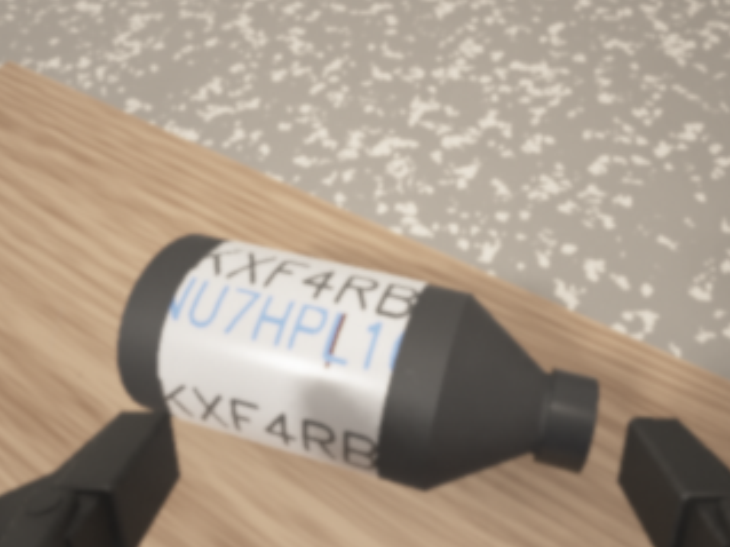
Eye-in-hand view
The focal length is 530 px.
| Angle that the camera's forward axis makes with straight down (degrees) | 36 |
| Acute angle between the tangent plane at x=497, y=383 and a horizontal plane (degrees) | 36 |
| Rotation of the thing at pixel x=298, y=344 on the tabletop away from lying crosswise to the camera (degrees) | 19 |
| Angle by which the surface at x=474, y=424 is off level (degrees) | 51 |
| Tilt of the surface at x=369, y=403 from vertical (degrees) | 51 |
